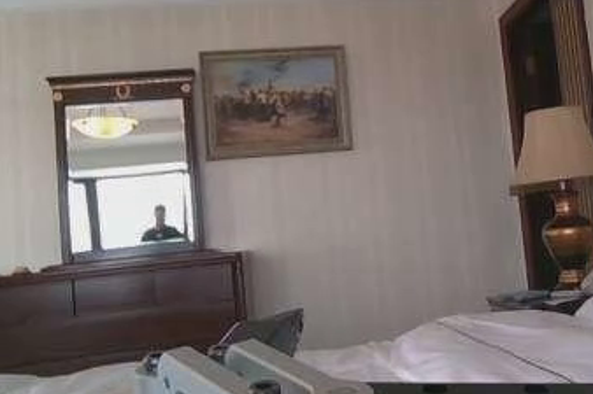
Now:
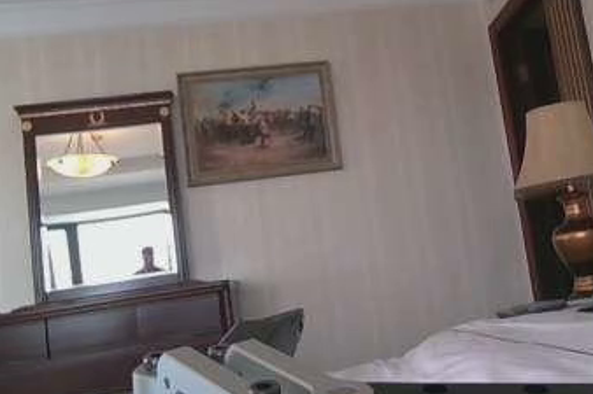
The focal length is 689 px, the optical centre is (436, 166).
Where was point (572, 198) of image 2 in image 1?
[563, 197]
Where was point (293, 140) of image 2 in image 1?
[307, 120]
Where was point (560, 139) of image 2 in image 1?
[555, 141]
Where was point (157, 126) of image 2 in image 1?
[178, 102]
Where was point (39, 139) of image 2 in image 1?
[68, 108]
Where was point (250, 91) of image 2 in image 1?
[267, 72]
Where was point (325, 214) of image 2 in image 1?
[334, 192]
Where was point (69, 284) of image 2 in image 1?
[89, 240]
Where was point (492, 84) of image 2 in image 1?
[499, 75]
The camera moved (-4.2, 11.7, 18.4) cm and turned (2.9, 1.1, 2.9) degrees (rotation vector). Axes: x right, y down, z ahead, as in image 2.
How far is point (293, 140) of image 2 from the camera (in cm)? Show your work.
Same point in image 1: (307, 120)
Lens distortion: small
With the camera's turn undone = (307, 120) rotated by (-2.9, -1.1, -2.9) degrees = (292, 162)
Shift in y = 162 − 140 = 22 px
Pixels from centre = 162 − 166 = -4 px
Depth = (focal length × move down − pixels from centre × move ahead) / shift = (689 × 11.7 − (-4) × 18.4) / 22 = (8061.3 − (-73.6)) / 22 = 8134.9 / 22 = 369.8 cm
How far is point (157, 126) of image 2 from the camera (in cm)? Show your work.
Same point in image 1: (178, 102)
Lens distortion: small
With the camera's turn undone = (178, 102) rotated by (-2.9, -1.1, -2.9) degrees = (162, 150)
Shift in y = 150 − 126 = 24 px
Pixels from centre = 150 − 166 = -16 px
Depth = (focal length × move down − pixels from centre × move ahead) / shift = (689 × 11.7 − (-16) × 18.4) / 24 = (8061.3 − (-294.4)) / 24 = 8355.7 / 24 = 348.2 cm
